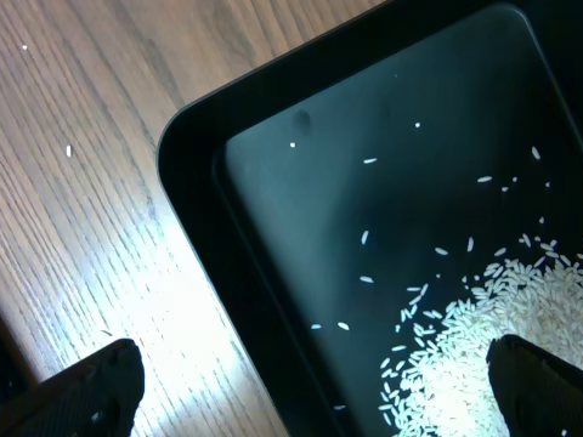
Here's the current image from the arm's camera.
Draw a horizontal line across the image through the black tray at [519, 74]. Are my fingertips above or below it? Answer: Below.
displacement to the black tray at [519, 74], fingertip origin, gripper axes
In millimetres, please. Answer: 96mm right, 53mm up, 122mm forward.
